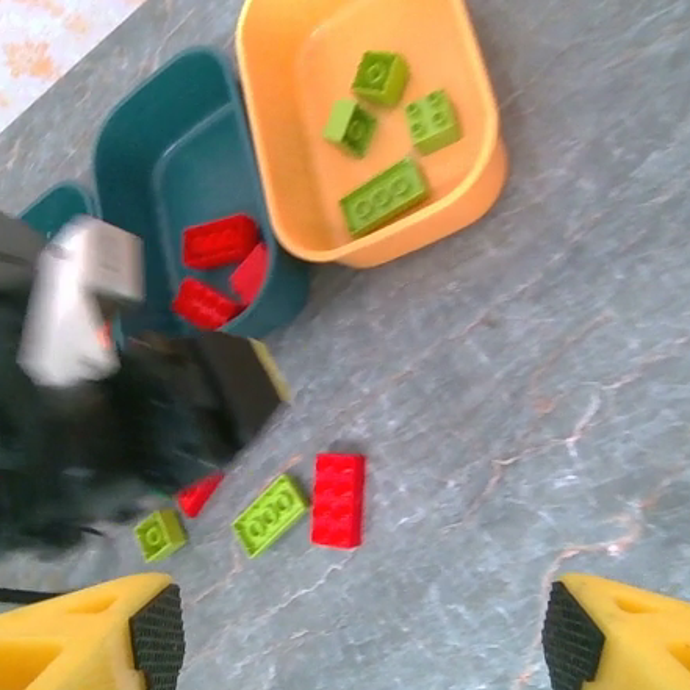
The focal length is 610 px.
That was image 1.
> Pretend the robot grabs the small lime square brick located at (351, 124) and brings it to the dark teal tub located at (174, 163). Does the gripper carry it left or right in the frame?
Left.
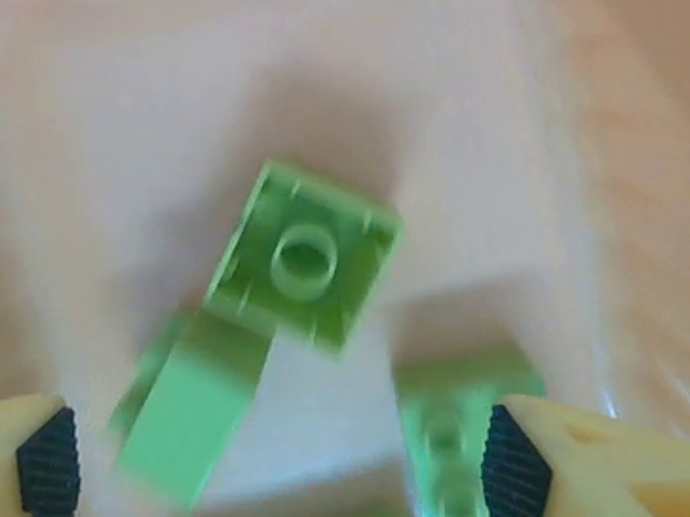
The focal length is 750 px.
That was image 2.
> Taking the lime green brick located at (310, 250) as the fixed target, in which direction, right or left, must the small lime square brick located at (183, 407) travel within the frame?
Right.
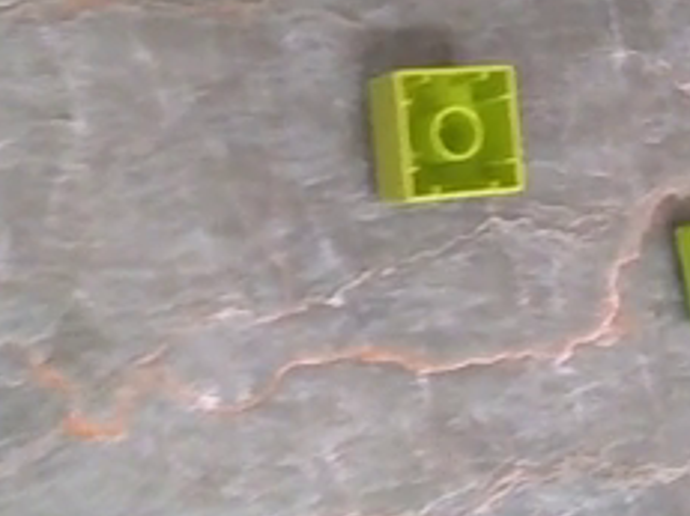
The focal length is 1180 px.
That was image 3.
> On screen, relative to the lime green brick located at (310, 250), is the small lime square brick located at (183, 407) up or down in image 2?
Down.
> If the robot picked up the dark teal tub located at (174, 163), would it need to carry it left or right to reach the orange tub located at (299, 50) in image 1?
Right.
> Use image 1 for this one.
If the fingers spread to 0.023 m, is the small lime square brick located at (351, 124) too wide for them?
Yes.
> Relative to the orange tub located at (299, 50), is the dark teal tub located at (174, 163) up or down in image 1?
Down.
